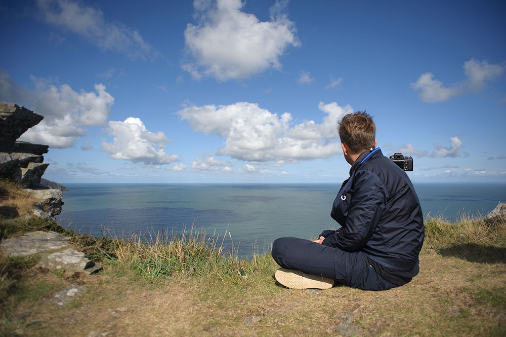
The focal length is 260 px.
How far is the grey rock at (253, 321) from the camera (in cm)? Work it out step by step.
Edge pixels: (244, 323), (261, 316)
Physical size: about 20.0 cm
Apparent size = sqrt((261 - 244)^2 + (323 - 316)^2) = 18 px
Distance from the camera = focal length * physical size / apparent size = 260 * 20.0 / 18 = 288.9 cm
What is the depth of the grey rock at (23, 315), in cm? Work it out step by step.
Edge pixels: (16, 316), (31, 312)
Physical size: about 17.0 cm
Apparent size = sqrt((31 - 16)^2 + (316 - 312)^2) = 16 px
Distance from the camera = focal length * physical size / apparent size = 260 * 17.0 / 16 = 276.2 cm
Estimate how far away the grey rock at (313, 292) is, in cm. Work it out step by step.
Edge pixels: (304, 291), (322, 291)
Physical size: about 24.3 cm
Apparent size = 322 - 304 = 18 px
Distance from the camera = focal length * physical size / apparent size = 260 * 24.3 / 18 = 351.0 cm
